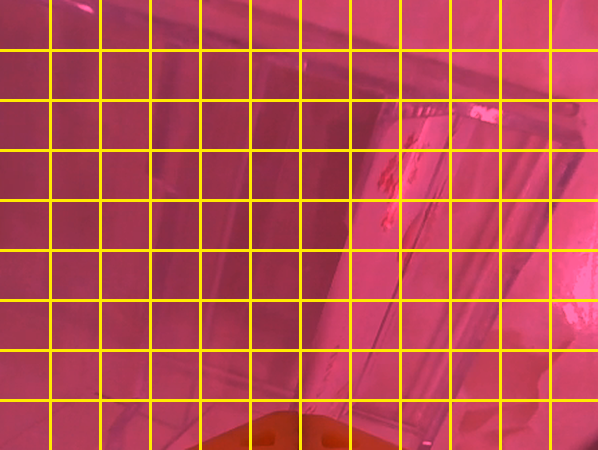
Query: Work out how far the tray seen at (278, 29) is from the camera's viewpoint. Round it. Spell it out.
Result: Thirteen centimetres.
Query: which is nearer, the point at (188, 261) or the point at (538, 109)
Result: The point at (538, 109).
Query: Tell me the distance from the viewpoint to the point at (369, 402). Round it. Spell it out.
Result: Seventeen centimetres.
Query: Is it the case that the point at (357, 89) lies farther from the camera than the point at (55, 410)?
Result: No.
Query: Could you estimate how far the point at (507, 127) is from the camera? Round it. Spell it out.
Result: Thirteen centimetres.
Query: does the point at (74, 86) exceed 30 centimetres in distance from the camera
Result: No.
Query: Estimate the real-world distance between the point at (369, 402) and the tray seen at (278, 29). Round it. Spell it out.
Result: Eleven centimetres.
